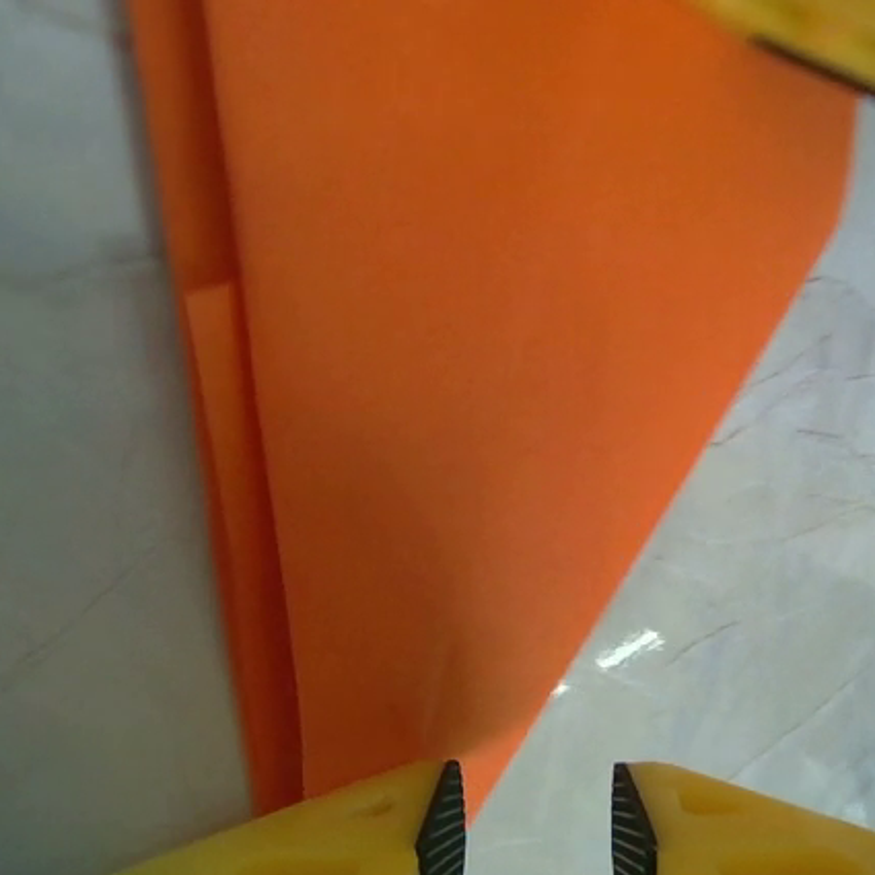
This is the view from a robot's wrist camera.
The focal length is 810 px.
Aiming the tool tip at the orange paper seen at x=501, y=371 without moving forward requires 0 centimetres left and 5 centimetres up.
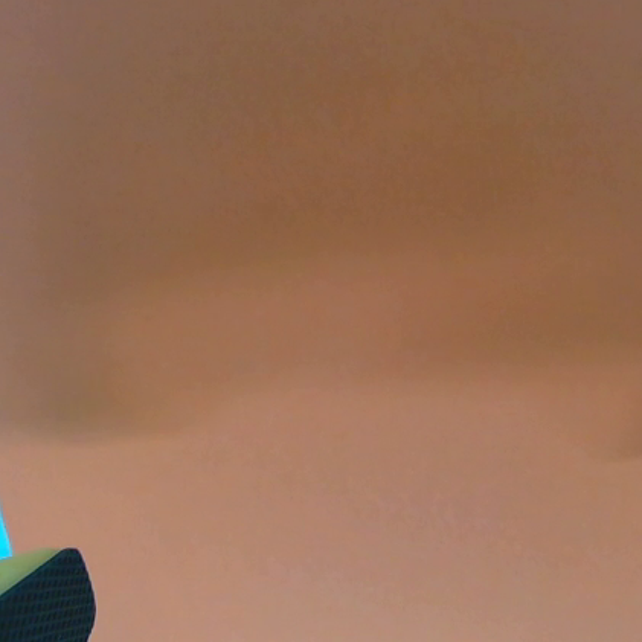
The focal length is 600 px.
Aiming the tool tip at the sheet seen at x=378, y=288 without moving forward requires 0 centimetres left and 4 centimetres up.
